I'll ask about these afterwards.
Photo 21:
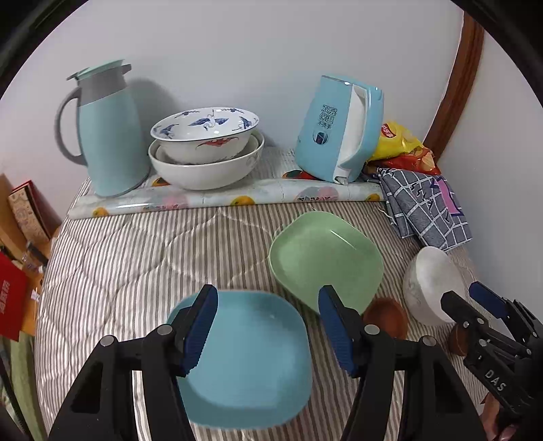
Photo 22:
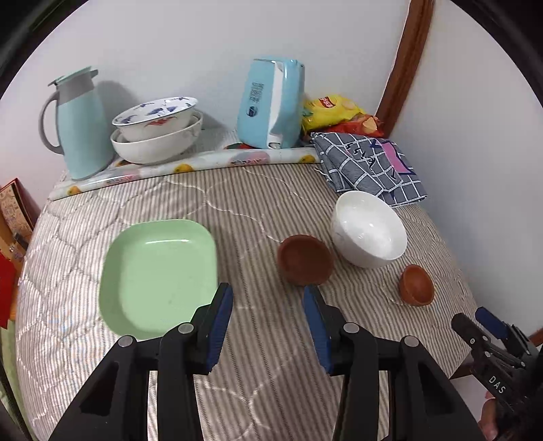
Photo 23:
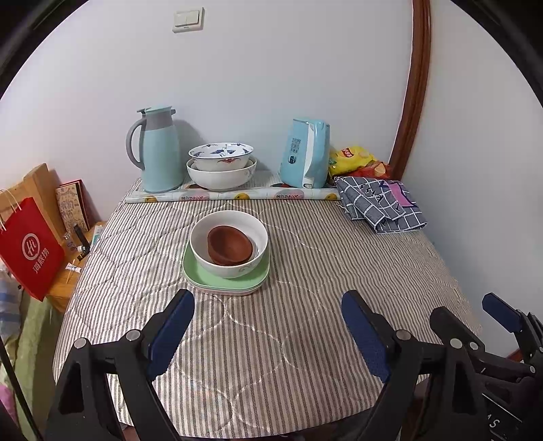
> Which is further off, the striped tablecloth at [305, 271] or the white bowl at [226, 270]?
the striped tablecloth
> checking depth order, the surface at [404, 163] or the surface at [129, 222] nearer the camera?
the surface at [129, 222]
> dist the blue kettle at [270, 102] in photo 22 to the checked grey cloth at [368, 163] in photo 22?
24.1 cm
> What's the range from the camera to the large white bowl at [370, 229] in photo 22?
30.6 cm
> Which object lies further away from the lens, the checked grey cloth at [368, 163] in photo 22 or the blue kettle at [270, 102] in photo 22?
the checked grey cloth
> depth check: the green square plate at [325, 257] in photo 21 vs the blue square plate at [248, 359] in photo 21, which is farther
the green square plate
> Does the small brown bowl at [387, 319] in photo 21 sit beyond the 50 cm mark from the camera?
no
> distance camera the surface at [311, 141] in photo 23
49.7 cm
